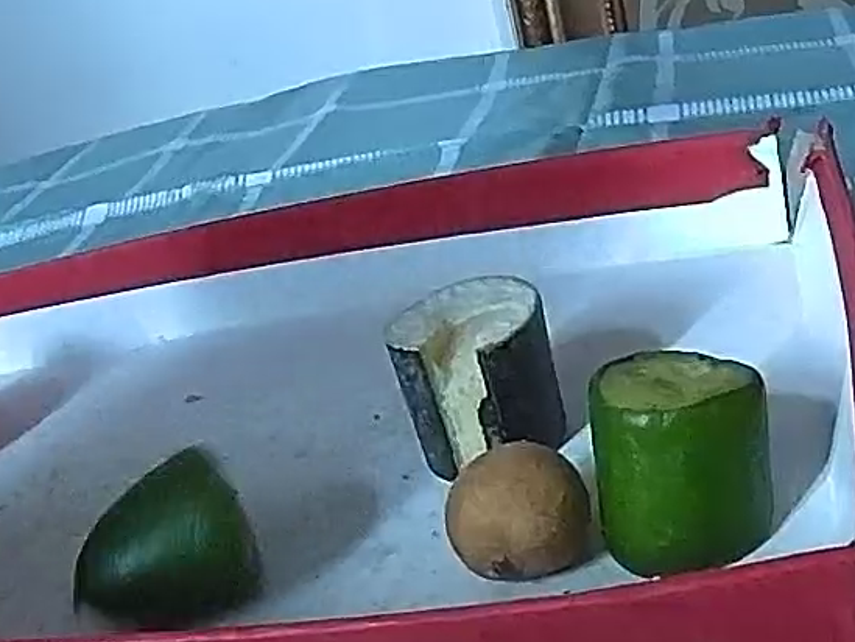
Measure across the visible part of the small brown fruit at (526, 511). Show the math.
Physical size ≈ 2.7 cm
Edge pixels: (446, 511), (591, 511)
Size in pixels = 591 - 446 = 145 px
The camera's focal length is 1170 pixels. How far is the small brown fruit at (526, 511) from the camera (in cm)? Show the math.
Depth = focal length × physical size / size in pixels = 1170 × 2.7 / 145 = 21.8 cm
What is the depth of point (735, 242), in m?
0.327
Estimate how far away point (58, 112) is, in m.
0.892
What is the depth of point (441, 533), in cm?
24.5
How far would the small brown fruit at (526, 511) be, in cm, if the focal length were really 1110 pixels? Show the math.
Depth = focal length × physical size / size in pixels = 1110 × 2.7 / 145 = 20.7 cm
